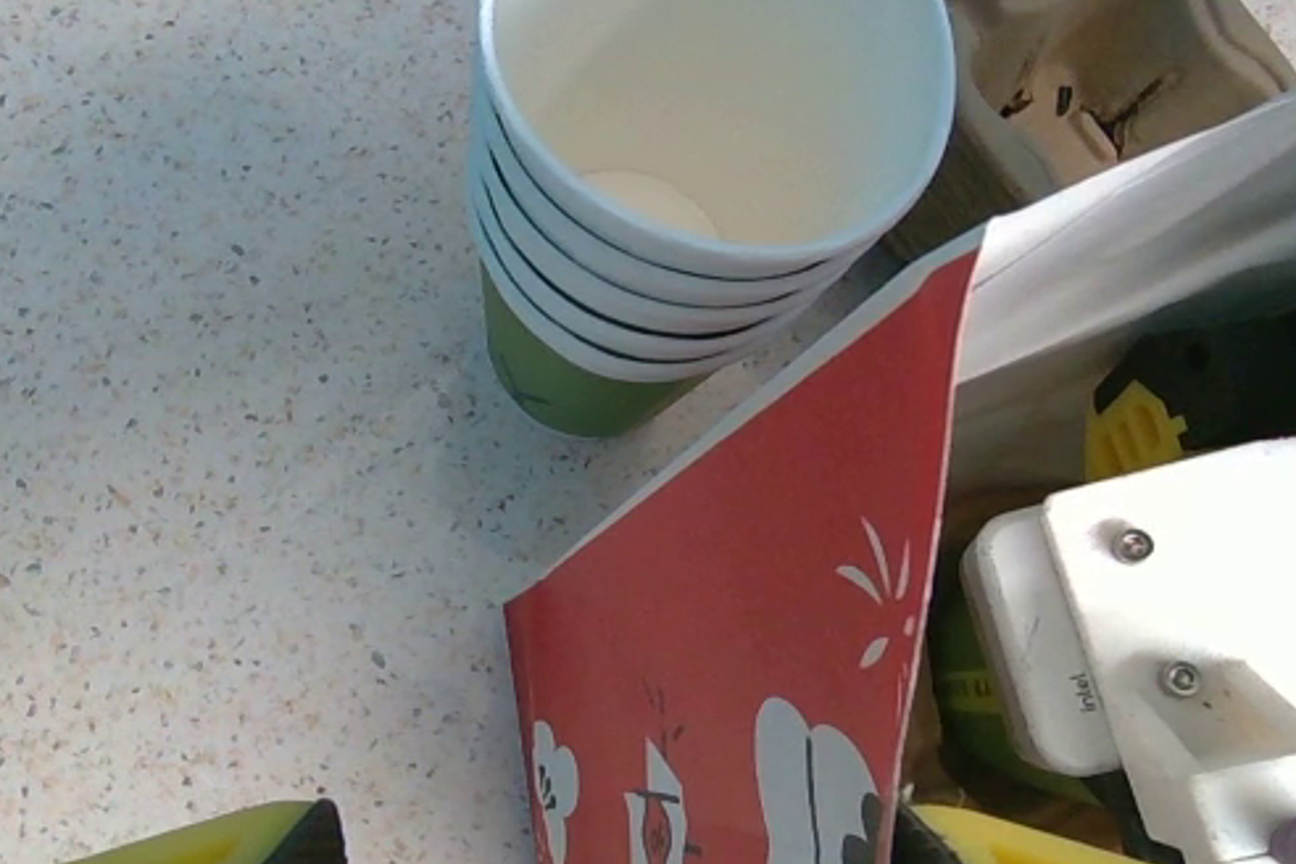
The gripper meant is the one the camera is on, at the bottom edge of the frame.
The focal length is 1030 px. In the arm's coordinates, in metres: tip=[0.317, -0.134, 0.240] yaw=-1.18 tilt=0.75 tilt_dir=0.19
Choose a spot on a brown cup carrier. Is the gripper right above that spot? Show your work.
Brown cup carrier: pixel (1102, 46)
Spot straight below the gripper: (472, 780)
Offset right in the image ≈ 0.187 m
Offset up in the image ≈ 0.228 m
Image right, in the arm's axes = (cos(yaw), sin(yaw)) = (cos(-1.18), sin(-1.18)) = (0.381, -0.925)
Image up, in the arm's axes = (-sin(yaw), cos(yaw)) = (0.925, 0.381)
Move = offset right * image right + offset up * image up = 0.187 * (0.381, -0.925) + 0.228 * (0.925, 0.381) = (0.282, -0.086) m
Target = tip + move = (0.317, -0.134) + (0.282, -0.086) = (0.599, -0.220) m
Length of the move = sqrt(0.282^2 + (-0.086)^2) = 0.295 m
Lined up (within 0.02 m)? 0.295 >= 0.02, so no
